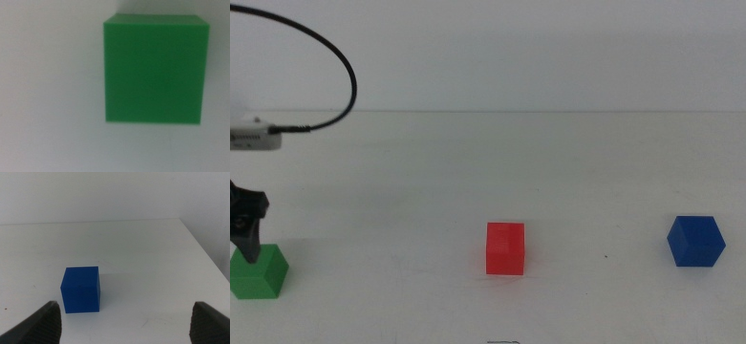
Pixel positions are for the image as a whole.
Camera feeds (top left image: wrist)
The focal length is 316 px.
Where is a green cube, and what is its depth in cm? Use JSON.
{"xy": [155, 70], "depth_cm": 14.8}
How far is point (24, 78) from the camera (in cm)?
20.7
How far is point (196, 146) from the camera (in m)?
0.222
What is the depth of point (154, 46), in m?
0.144
